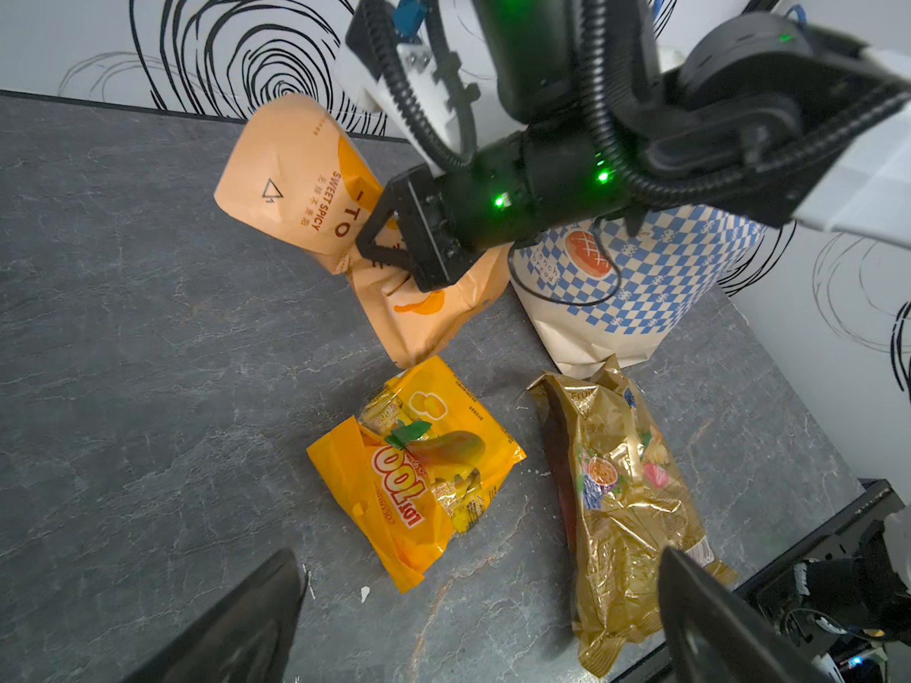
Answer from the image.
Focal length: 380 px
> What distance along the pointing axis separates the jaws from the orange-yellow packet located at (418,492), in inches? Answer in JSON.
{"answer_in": 5.9}
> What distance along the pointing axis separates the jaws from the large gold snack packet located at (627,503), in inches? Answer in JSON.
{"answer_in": 7.8}
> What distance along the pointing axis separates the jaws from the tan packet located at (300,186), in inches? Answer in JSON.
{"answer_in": 8.5}
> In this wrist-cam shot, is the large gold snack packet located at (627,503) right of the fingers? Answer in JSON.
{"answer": true}
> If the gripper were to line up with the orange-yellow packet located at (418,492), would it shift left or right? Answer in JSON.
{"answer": "left"}
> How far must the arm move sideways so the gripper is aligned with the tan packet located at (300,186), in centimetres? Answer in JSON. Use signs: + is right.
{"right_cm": -11.9}
